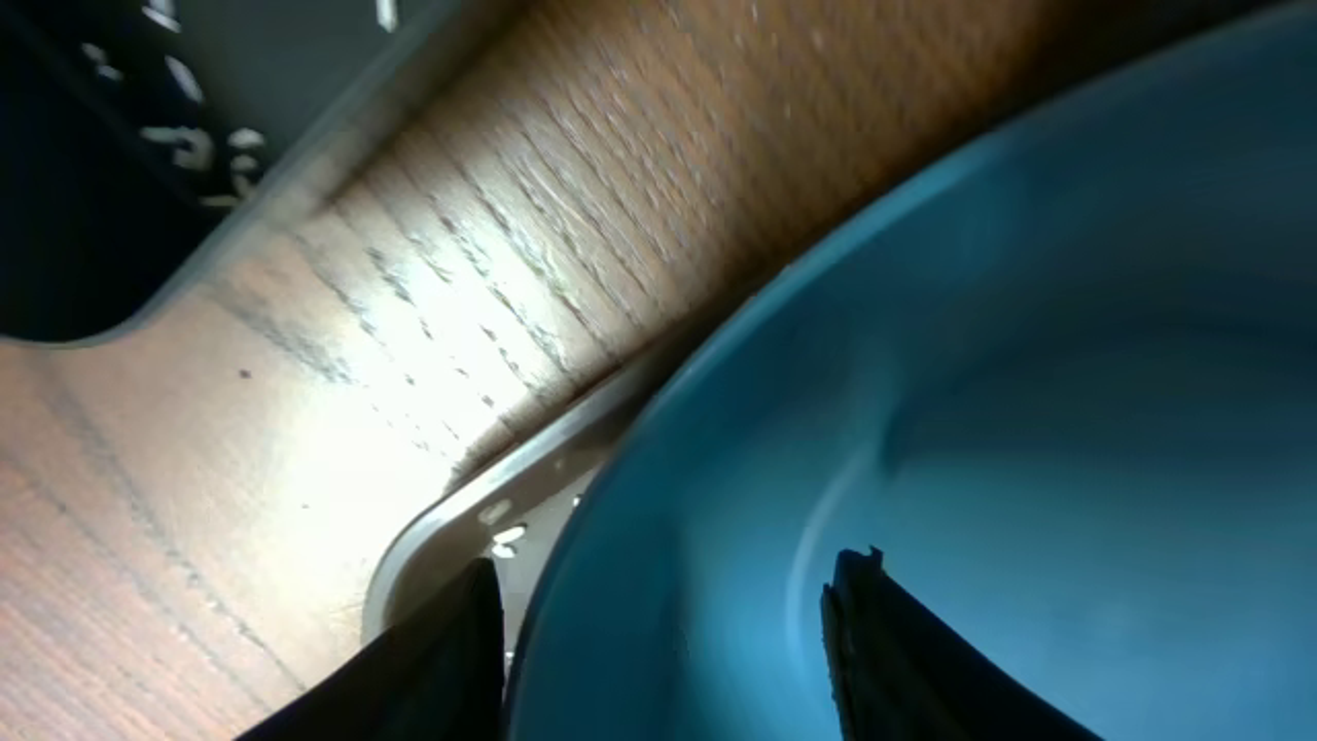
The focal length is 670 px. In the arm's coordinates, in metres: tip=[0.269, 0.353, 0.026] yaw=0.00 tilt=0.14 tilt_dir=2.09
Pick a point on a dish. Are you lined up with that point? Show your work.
Dish: pixel (988, 371)
Going straight down, the gripper lands at: (665, 494)
Error right in the picture ~ 0.054 m
Error up in the picture ~ 0.027 m
Picture right, in the arm's axes = (cos(yaw), sin(yaw)) = (cos(0.00), sin(0.00)) = (1.000, 0.000)
Picture up, in the arm's axes = (-sin(yaw), cos(yaw)) = (0.000, 1.000)
Move = error right * picture right + error up * picture up = 0.054 * (1.000, 0.000) + 0.027 * (0.000, 1.000) = (0.054, 0.027) m
New position = tip + move = (0.269, 0.353) + (0.054, 0.027) = (0.323, 0.380) m
Length of the move = sqrt(0.054**2 + 0.027**2) = 0.060 m
Lined up (within 0.02 m)? 0.060 >= 0.02, so no
